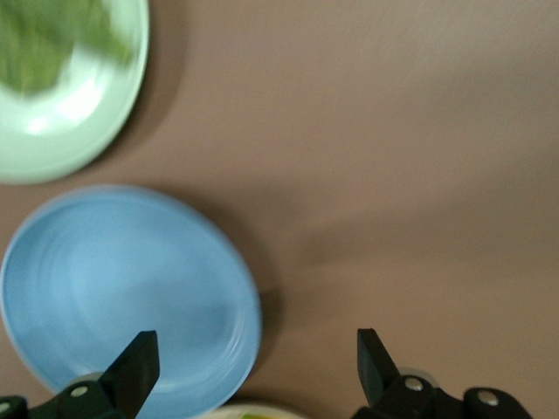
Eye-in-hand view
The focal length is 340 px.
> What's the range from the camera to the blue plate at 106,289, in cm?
27.8
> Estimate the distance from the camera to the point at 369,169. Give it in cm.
23.0
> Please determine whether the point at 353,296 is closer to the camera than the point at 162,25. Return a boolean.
False
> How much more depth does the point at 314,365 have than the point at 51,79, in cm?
5.0
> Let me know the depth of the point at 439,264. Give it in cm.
24.7
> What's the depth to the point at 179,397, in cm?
28.3
